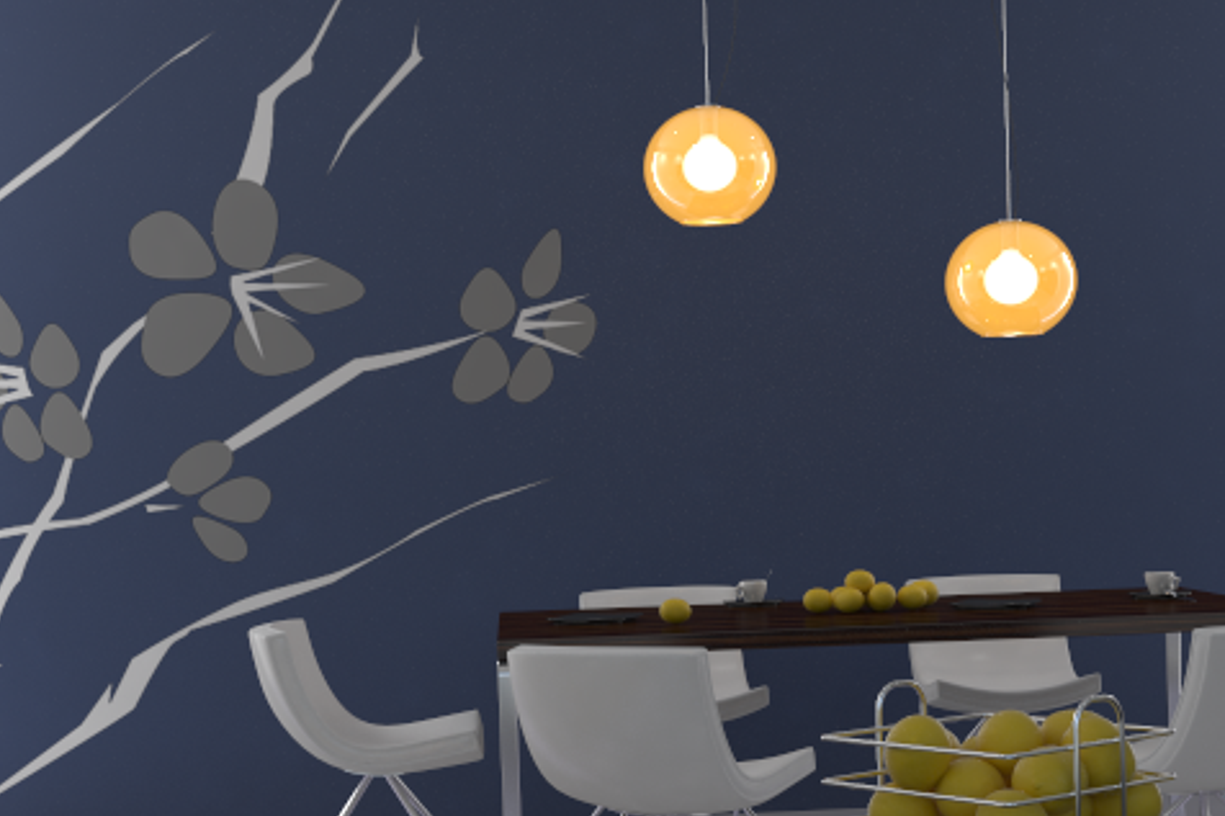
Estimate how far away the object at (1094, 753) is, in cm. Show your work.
Edges: (1061, 713), (1117, 785)
Physical span ≈ 6.9 cm
Span in pixels = √((1117 - 1061)² + (785 - 713)²) = 91 px
Focal length ≈ 2280 px
Distance = focal length × physical span / span in pixels = 2280 × 6.9 / 91 = 172.9 cm
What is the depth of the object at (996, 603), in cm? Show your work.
Edges: (943, 600), (1038, 598)
Physical span ≈ 25.8 cm
Span in pixels = √((1038 - 943)² + (600 - 598)²) = 95 px
Distance = focal length × physical span / span in pixels = 2280 × 25.8 / 95 = 619.2 cm
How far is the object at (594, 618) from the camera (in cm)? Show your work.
Edges: (547, 620), (641, 616)
Physical span ≈ 25.5 cm
Span in pixels = √((641 - 547)² + (620 - 616)²) = 94 px
Distance = focal length × physical span / span in pixels = 2280 × 25.5 / 94 = 618.5 cm
